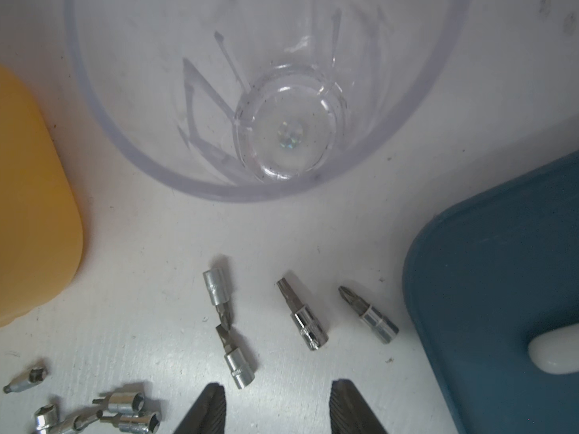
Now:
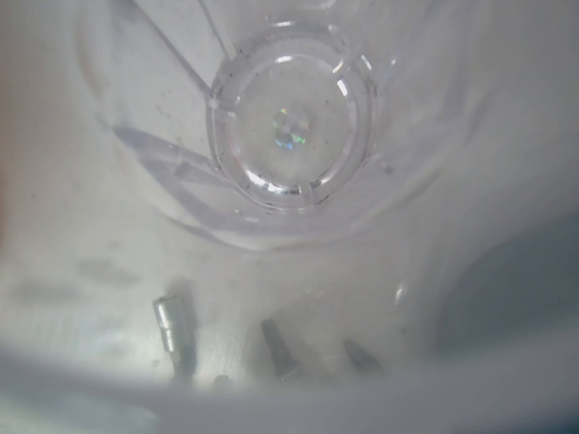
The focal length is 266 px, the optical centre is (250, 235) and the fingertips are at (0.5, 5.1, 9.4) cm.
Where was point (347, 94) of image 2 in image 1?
[328, 108]
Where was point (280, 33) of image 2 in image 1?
[280, 72]
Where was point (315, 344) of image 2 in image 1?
[319, 292]
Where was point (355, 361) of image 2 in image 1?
[348, 301]
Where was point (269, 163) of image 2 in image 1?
[277, 160]
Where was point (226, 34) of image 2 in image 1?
[244, 77]
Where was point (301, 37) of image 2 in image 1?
[294, 73]
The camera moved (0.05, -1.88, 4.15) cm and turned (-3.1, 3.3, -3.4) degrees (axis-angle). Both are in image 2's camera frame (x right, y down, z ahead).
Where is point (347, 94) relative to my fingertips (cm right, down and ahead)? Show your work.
Match in image 1: (328, 108)
Lens distortion: small
Corrected for the turn = (328, 108) rotated by (3.1, -3.3, 3.4) degrees = (321, 97)
Parallax in x = 321 - 347 = -26 px
Pixels from centre = 321 - 250 = 71 px
Depth = (focal length * move right - pixels from centre * move ahead) / parallax = (266 * 0.05 - 71 * 4.15) / (-26) = (13.3 - 294.65) / (-26) = -281.35 / (-26) = 10.8 cm
Right of the camera: about 3.9 cm
Down from the camera: about -5.4 cm
From the fingertips = (right, down, depth) - fingertips = (3.9, -5.4, 10.8) - (0.5, 5.1, 9.4) = (3.4, -10.5, 1.4) cm
Would closing now pinch that exact spot? no
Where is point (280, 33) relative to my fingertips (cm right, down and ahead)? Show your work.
Match in image 1: (280, 72)
Lens distortion: small, but non-square pixels can throw off triangulation
Estimated depth: about 10.1 cm
Right of the camera: about 1.1 cm
Down from the camera: about -7.2 cm
From the fingertips = (right, down, depth) - fingertips = (1.1, -7.2, 10.1) - (0.5, 5.1, 9.4) = (0.6, -12.3, 0.7) cm
Would closing now pinch that exact spot? no
